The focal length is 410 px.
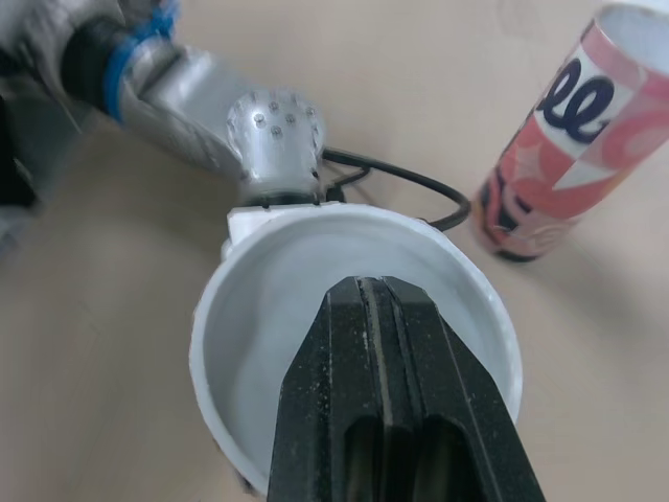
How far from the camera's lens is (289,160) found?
0.683 ft

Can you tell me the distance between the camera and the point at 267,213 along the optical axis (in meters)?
0.183

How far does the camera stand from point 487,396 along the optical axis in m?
0.060

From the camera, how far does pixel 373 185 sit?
0.300 meters

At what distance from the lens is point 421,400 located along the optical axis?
0.058 meters

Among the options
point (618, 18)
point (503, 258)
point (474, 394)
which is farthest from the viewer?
point (503, 258)

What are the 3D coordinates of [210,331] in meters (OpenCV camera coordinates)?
(-0.027, 0.018, 0.089)

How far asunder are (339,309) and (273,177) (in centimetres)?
14.4

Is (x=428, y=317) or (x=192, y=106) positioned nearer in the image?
(x=428, y=317)

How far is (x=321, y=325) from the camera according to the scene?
0.232ft

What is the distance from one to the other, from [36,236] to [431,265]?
236 mm

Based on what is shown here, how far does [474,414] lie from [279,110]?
19.0 centimetres

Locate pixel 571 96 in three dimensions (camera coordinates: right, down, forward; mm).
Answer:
(115, -75, 197)

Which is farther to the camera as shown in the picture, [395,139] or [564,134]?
[395,139]

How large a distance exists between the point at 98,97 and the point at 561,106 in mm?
250

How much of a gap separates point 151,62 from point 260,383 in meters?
0.197

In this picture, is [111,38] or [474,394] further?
[111,38]

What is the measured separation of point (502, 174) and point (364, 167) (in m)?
0.096

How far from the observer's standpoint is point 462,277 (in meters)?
0.102

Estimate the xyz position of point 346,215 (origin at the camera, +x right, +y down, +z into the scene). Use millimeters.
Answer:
(3, -9, 106)

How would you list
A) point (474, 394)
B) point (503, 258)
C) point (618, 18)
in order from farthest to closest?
point (503, 258) → point (618, 18) → point (474, 394)

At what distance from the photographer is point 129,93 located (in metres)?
0.218

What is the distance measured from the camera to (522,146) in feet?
0.760
